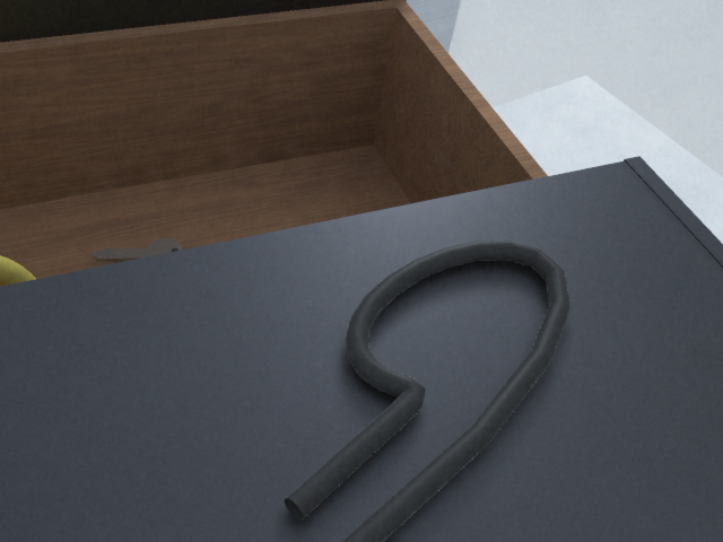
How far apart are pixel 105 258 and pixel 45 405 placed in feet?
0.692

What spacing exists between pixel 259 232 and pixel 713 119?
2.248 m

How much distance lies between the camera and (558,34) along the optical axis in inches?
102.37

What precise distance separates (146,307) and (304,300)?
0.156 ft

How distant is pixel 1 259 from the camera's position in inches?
11.42

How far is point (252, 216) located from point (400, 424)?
0.840 feet

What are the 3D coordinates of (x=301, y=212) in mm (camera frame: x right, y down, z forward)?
(-34, -33, 460)

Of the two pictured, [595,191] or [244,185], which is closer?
[595,191]

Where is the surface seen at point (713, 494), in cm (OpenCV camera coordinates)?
(9.5, 6.0, 22.2)

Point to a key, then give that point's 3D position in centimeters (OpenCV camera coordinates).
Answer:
(133, 253), at (-11.8, -0.9, 42.1)

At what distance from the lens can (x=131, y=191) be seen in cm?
45.6

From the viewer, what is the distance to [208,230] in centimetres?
44.2

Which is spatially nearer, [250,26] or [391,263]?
[391,263]

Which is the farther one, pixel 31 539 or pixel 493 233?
pixel 493 233

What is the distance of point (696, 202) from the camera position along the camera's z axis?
2.407ft

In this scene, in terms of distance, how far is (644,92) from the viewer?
2.430m

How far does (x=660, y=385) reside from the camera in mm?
245

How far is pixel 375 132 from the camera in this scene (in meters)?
0.503
